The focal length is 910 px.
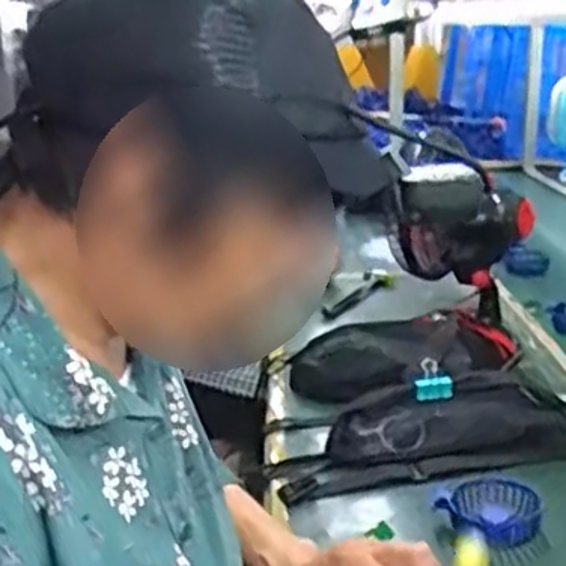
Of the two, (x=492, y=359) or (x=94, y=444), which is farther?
(x=492, y=359)

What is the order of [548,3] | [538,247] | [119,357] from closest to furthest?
[119,357] → [538,247] → [548,3]

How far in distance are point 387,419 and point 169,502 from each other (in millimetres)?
437

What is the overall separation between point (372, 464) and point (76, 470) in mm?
513

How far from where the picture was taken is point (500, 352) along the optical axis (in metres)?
1.25

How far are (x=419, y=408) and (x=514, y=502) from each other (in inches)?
7.48

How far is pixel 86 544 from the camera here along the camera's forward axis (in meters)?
0.54

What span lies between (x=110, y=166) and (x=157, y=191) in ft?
0.10

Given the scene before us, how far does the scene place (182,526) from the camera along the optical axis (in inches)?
26.27

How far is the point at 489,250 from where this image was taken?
1283 millimetres

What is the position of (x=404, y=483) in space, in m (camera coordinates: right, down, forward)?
(0.131, 0.218, 0.979)

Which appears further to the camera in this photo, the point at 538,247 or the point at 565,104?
the point at 565,104

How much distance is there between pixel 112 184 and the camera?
1.714 feet

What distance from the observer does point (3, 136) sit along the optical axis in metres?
0.57

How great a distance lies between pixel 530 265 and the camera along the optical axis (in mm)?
1768

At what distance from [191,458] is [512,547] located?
331mm

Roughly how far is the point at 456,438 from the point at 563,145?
1983 millimetres

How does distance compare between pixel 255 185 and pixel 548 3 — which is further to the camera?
pixel 548 3

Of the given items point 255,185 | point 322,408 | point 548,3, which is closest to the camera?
point 255,185

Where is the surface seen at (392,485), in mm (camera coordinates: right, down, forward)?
(118, 219, 979)

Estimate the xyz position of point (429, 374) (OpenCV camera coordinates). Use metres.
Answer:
(0.172, 0.107, 1.063)

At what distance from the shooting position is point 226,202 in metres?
0.53

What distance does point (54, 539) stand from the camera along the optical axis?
1.676 ft
